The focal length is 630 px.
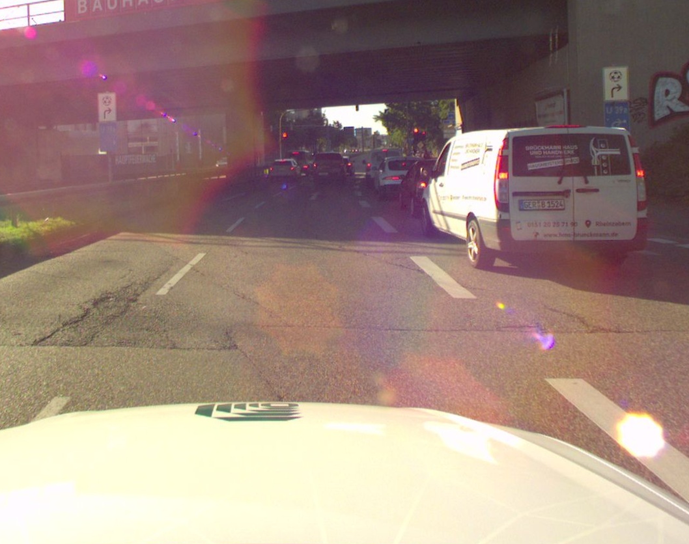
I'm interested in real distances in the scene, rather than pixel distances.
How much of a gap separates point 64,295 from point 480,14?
18.1 metres

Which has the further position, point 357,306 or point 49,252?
point 49,252

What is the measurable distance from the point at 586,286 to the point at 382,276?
2.17 metres

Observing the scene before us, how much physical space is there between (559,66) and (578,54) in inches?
82.6

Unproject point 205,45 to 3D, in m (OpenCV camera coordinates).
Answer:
(-5.31, -8.43, 22.48)

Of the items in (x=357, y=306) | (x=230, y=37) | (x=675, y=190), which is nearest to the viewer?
(x=357, y=306)

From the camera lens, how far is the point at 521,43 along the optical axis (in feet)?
75.7

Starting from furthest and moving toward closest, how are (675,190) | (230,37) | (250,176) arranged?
1. (250,176)
2. (230,37)
3. (675,190)

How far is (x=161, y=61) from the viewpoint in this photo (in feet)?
75.3

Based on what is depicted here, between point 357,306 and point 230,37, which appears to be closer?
point 357,306

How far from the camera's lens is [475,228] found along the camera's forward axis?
9065 mm

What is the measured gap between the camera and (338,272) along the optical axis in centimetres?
800

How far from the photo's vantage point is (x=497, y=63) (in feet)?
92.9

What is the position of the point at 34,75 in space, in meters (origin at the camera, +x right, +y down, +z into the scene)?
(-13.20, -8.07, 24.14)

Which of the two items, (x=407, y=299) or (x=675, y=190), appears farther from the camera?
(x=675, y=190)

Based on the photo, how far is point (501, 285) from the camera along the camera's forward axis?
7.47 m

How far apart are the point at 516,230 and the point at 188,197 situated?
16.3 meters

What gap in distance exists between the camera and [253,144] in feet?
150

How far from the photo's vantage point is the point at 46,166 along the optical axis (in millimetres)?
51378

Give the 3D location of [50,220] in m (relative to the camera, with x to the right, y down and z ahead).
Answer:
(-5.99, -0.95, 12.00)

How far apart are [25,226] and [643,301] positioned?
981 centimetres

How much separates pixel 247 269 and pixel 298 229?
4.40 metres

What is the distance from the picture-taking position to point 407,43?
21.2m
